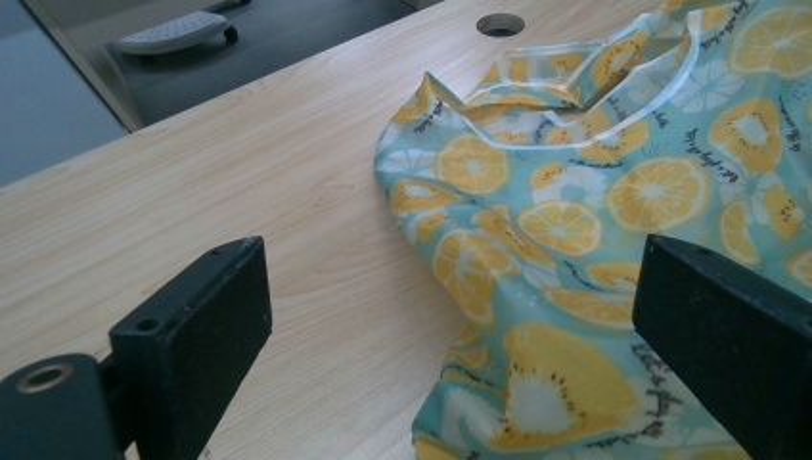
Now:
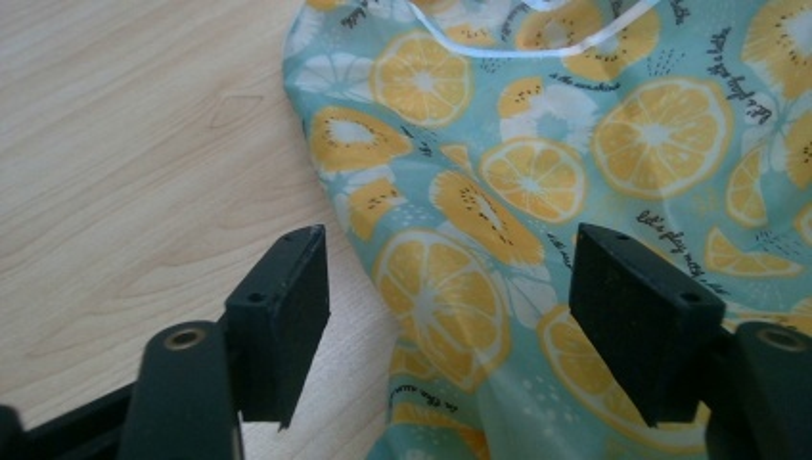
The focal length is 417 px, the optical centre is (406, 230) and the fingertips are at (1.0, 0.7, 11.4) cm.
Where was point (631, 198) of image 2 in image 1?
[639, 234]
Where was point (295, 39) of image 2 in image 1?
[382, 142]
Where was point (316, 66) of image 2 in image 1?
[396, 157]
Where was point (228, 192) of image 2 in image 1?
[325, 248]
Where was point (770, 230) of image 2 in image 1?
[764, 269]
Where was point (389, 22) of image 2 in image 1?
[448, 128]
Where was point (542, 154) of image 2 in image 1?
[567, 210]
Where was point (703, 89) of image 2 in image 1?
[684, 161]
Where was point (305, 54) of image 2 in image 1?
[388, 150]
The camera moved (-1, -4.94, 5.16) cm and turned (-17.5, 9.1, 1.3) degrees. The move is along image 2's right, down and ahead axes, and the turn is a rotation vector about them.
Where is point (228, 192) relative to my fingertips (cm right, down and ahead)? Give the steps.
Match in image 1: (325, 248)
Lens distortion: small
With the camera's turn undone = (325, 248) rotated by (17.5, -9.1, -1.3) degrees = (248, 118)
Shift in y = 118 - 192 = -74 px
Pixels from centre = 118 - 230 = -112 px
Depth = (focal length × move down - pixels from centre × move ahead) / shift = (417 × (-4.94) - (-112) × 5.16) / (-74) = (-2059.98 - (-577.92)) / (-74) = -1482.06 / (-74) = 20.0 cm
Right of the camera = (x - centre x) × depth / focal length = (228 - 406) × 20.0 / 417 = -8.5 cm
Down from the camera = (y - centre y) × depth / focal length = (192 - 230) × 20.0 / 417 = -1.8 cm
From the fingertips = (right, down, depth) - fingertips = (-8.5, -1.8, 20.0) - (1.0, 0.7, 11.4) = (-9.5, -2.5, 8.6) cm
Between the fingers? no
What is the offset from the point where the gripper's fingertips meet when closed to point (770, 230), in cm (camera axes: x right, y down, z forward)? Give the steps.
Match in image 1: (764, 269)
Lens distortion: small
With the camera's turn undone = (764, 269) rotated by (17.5, -9.1, -1.3) degrees = (667, 136)
Shift in x = 667 - 770 = -103 px
Pixels from centre = 667 - 406 = 261 px
Depth = (focal length × move right - pixels from centre × move ahead) / shift = (417 × (-1) - 261 × 5.16) / (-103) = (-417 - 1346.76) / (-103) = -1763.76 / (-103) = 17.1 cm
Right of the camera ≈ 15.1 cm
Down from the camera ≈ 0.0 cm
From the fingertips = (right, down, depth) - fingertips = (15.1, 0.0, 17.1) - (1.0, 0.7, 11.4) = (14.1, -0.7, 5.7) cm
Between the fingers? no
